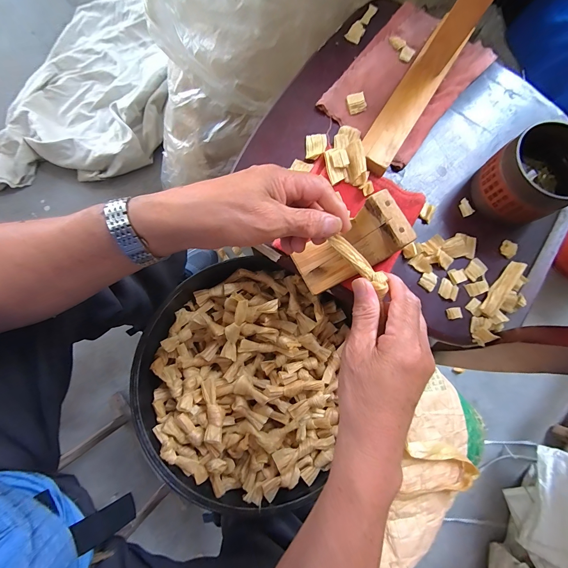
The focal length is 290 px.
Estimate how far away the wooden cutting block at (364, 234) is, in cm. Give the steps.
Opposite edges: (302, 278), (402, 212)
True size ≈ 13.0 cm
Size in pixels = √((402 - 302)² + (278 - 212)²) = 120 px
Distance = focal length · true size / size in pixels = 290 · 13.0 / 120 = 31.4 cm
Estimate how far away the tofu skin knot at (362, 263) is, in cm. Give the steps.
Opposite edges: (335, 235), (387, 292)
True size ≈ 6.9 cm
Size in pixels = √((387 - 335)² + (292 - 235)²) = 77 px
Distance = focal length · true size / size in pixels = 290 · 6.9 / 77 = 26.0 cm
